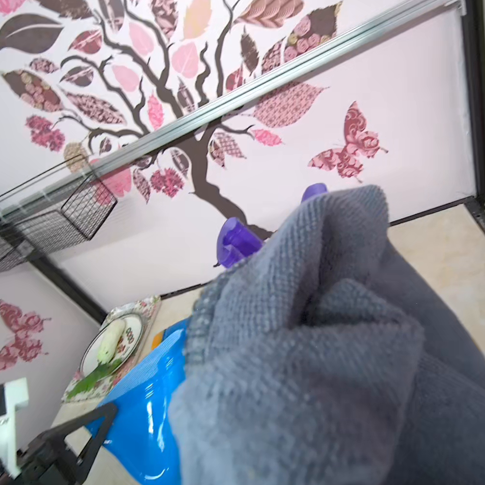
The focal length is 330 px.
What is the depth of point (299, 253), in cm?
7.9
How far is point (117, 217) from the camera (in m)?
0.912
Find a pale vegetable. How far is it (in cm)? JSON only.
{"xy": [114, 329], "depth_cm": 97.8}
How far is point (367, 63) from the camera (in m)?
0.676
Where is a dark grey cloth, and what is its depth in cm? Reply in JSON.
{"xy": [291, 371], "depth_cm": 6.3}
